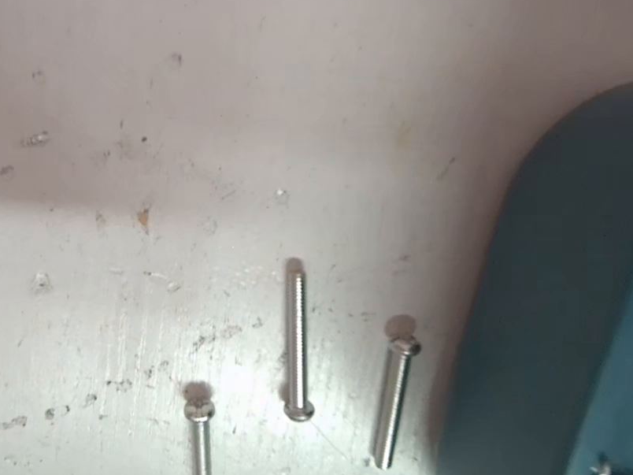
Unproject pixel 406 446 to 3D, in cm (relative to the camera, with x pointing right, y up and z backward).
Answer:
(2.7, -6.4, -18.5)

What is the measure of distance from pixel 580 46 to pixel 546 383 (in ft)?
0.299

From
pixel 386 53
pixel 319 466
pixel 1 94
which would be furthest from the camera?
pixel 319 466

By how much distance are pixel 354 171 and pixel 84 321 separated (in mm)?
89

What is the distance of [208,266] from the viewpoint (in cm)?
15.3

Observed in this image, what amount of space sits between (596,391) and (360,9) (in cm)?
10.0

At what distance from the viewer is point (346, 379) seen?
173mm

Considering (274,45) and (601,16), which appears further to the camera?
(601,16)

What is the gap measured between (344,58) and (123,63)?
6.0 centimetres

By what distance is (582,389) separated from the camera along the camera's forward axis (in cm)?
11.4

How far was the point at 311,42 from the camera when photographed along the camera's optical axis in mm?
145

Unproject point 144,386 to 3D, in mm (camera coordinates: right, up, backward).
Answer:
(-54, -43, -157)

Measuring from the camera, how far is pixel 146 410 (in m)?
0.159

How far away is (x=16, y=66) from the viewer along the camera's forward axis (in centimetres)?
12.6

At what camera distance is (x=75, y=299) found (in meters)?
0.145

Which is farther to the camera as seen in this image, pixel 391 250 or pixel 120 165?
pixel 391 250

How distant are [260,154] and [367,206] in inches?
1.38

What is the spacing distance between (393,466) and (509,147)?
102mm

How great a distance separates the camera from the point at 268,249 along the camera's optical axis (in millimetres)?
156

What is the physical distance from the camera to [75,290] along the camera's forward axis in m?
0.144

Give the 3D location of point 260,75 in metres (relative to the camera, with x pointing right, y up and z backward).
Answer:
(-0.016, 0.042, -0.144)

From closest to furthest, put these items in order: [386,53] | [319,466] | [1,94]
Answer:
[1,94] < [386,53] < [319,466]

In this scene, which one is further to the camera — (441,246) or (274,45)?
(441,246)
